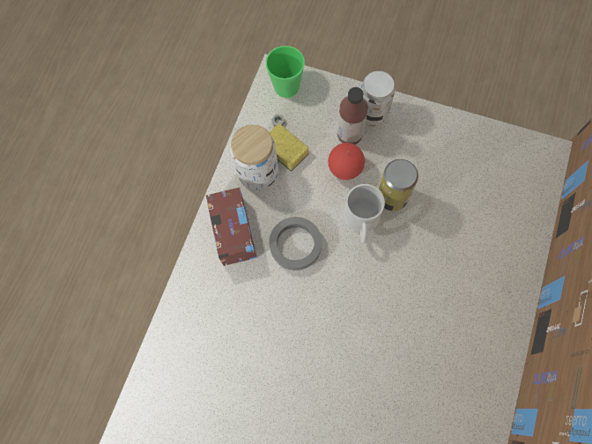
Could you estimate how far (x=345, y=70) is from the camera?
2030 mm

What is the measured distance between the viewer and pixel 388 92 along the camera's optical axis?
3.681 feet

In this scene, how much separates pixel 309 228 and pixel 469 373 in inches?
16.31

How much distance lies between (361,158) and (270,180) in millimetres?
194

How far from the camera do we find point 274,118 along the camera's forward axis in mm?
1229

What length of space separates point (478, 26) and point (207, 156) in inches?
43.75

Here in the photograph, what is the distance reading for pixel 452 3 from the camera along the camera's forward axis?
6.924 feet

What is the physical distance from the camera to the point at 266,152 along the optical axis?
1067mm

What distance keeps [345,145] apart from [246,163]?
215mm

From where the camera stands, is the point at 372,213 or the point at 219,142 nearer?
the point at 372,213

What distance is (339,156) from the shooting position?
3.725 ft

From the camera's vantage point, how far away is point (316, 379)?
3.495 ft

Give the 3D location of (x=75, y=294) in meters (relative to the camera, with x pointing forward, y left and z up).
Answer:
(1.792, 0.705, -0.232)

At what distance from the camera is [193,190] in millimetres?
1895

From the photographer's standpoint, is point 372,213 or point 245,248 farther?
point 372,213

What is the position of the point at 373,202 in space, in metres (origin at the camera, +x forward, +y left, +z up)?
(1.162, -0.162, 0.041)
